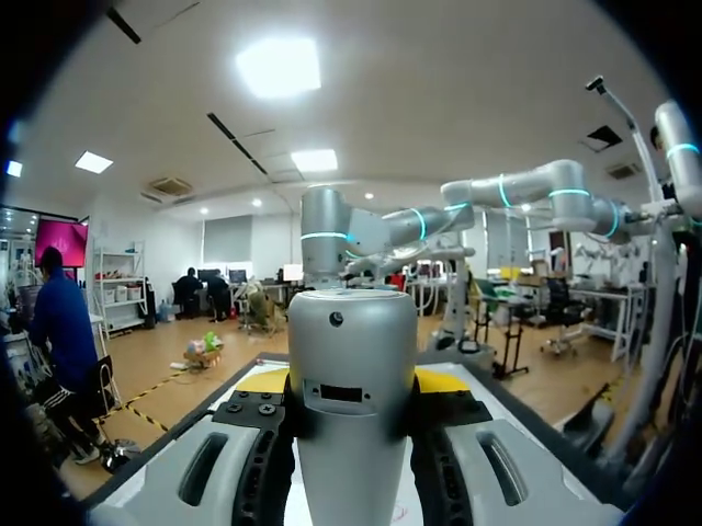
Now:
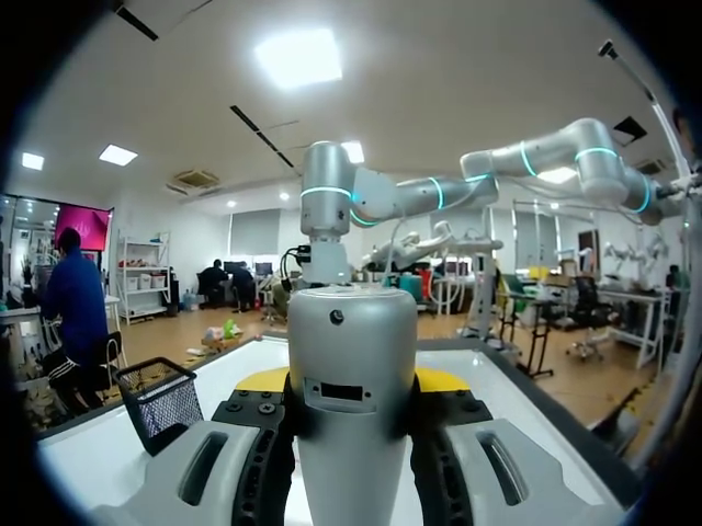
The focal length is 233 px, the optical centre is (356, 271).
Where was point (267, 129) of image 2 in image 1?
[242, 137]
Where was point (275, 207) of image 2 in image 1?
[248, 213]
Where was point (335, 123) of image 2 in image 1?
[310, 132]
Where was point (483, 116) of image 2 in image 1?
[457, 126]
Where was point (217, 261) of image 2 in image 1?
[191, 269]
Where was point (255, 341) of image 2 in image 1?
[256, 365]
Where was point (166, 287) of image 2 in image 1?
[142, 299]
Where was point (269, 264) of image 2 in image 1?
[243, 271]
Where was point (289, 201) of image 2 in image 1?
[261, 207]
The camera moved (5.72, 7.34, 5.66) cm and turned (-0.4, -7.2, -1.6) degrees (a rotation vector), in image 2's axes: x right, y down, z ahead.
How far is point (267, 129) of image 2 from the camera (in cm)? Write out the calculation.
Same point in image 1: (242, 137)
Lens distortion: too large to triangulate
Estimated depth: about 226.2 cm
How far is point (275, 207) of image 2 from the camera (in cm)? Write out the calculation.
Same point in image 1: (248, 213)
Lens distortion: too large to triangulate
Estimated depth: about 511.0 cm
